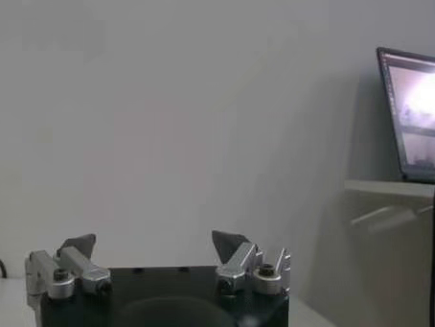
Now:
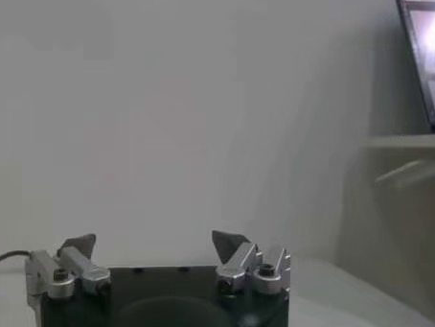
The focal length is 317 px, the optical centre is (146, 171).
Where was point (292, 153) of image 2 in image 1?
[271, 187]
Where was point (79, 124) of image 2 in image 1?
[64, 133]
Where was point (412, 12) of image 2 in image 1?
[391, 68]
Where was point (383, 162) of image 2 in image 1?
[358, 206]
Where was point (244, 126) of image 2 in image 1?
[227, 154]
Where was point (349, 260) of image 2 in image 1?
[318, 300]
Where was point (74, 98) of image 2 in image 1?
[63, 107]
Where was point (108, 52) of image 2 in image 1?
[102, 67]
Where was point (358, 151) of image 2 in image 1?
[335, 192]
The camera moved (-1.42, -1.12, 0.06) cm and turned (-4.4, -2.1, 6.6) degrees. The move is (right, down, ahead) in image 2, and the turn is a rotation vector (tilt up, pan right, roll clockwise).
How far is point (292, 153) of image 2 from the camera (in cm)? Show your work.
In image 1: (271, 187)
Lens distortion: small
Without the rotation = (271, 187) rotated by (4.4, 2.1, -6.6) degrees = (284, 147)
Disparity in x = 284 − 292 = -8 px, too small to triangulate
Depth ≈ 58.3 cm
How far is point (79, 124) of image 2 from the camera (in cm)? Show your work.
In image 1: (64, 133)
Lens distortion: small
Without the rotation = (64, 133) rotated by (4.4, 2.1, -6.6) degrees = (70, 118)
Disparity in x = 70 − 79 = -9 px, too small to triangulate
Depth ≈ 53.8 cm
